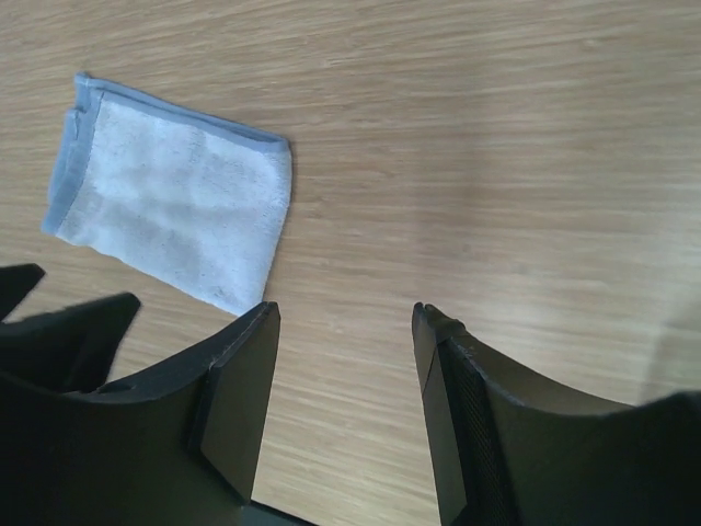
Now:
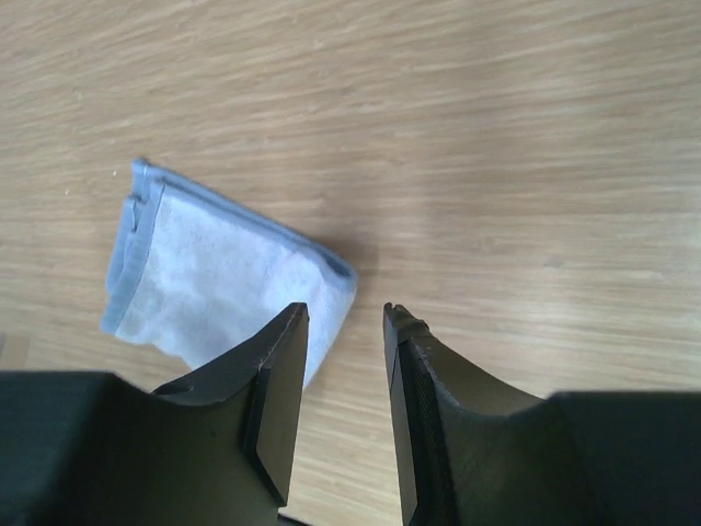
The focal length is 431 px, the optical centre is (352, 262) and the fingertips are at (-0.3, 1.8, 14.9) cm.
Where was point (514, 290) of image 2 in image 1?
[485, 293]
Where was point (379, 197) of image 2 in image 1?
[371, 204]
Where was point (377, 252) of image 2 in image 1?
[365, 253]
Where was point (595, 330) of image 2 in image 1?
[552, 330]
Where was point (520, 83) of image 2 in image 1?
[500, 114]
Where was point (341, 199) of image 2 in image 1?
[335, 204]
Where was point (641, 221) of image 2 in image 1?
[593, 238]
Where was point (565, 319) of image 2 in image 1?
[528, 320]
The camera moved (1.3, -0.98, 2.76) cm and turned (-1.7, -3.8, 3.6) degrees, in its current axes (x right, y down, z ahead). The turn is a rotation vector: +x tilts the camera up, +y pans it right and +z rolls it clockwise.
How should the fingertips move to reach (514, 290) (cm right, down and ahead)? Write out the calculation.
Same point in image 1: (485, 293)
Lens distortion: small
Corrected for the turn = (485, 293) rotated by (1.7, 3.8, -3.6) degrees = (518, 271)
Parallax in y = 271 - 290 = -19 px
Pixels from centre = 271 - 262 = 9 px
Depth = (focal length * move down - pixels from centre * move ahead) / parallax = (431 * (-0.98) - 9 * 2.76) / (-19) = (-422.38 - 24.84) / (-19) = -447.22 / (-19) = 23.5 cm
Right of the camera = (x - centre x) * depth / focal length = (514 - 352) * 23.5 / 431 = 8.8 cm
Down from the camera = (y - centre y) * depth / focal length = (290 - 262) * 23.5 / 431 = 1.5 cm
From the fingertips = (right, down, depth) - fingertips = (8.8, 1.5, 23.5) - (-0.3, 1.8, 14.9) = (9.1, -0.3, 8.6) cm
Between the fingers? no
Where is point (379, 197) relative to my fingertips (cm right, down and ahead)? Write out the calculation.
Same point in image 1: (371, 204)
Lens distortion: small
Corrected for the turn = (371, 204) rotated by (1.7, 3.8, -3.6) degrees = (396, 189)
Parallax in x = 396 - 379 = 17 px
Pixels from centre = 396 - 352 = 44 px
Depth = (focal length * move right - pixels from centre * move ahead) / parallax = (431 * 1.3 - 44 * 2.76) / 17 = (560.3 - 121.44) / 17 = 438.86 / 17 = 25.8 cm
Right of the camera = (x - centre x) * depth / focal length = (379 - 352) * 25.8 / 431 = 1.6 cm
Down from the camera = (y - centre y) * depth / focal length = (197 - 262) * 25.8 / 431 = -3.9 cm
From the fingertips = (right, down, depth) - fingertips = (1.6, -3.9, 25.8) - (-0.3, 1.8, 14.9) = (1.9, -5.7, 10.9) cm
Between the fingers? no
